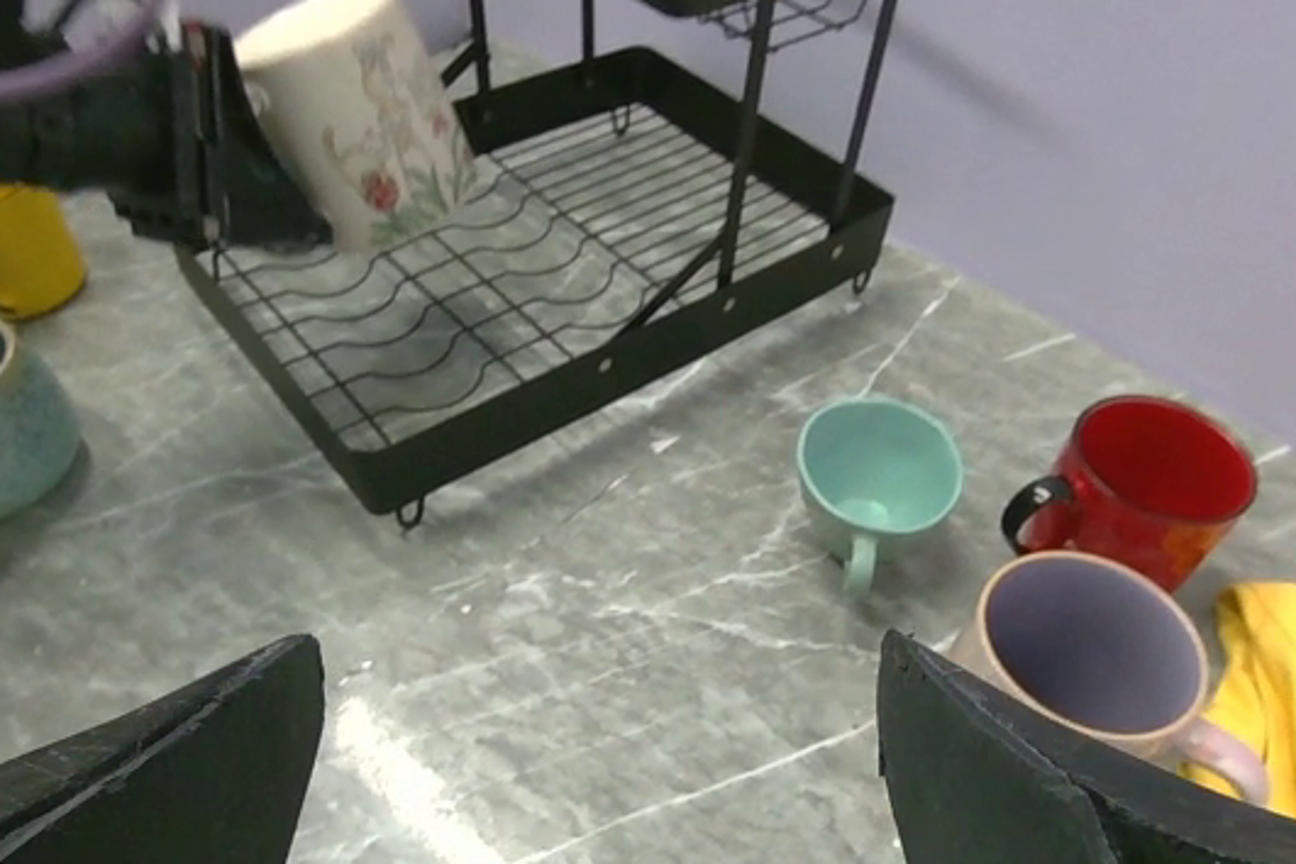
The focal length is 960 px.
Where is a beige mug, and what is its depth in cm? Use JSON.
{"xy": [357, 118], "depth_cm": 49.0}
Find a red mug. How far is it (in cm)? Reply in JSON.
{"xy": [1150, 484], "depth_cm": 51.5}
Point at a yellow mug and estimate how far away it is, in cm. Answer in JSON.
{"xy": [1, 240], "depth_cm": 60.3}
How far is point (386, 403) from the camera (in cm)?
59.9
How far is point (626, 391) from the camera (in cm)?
58.2
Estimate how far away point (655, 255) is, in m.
0.70
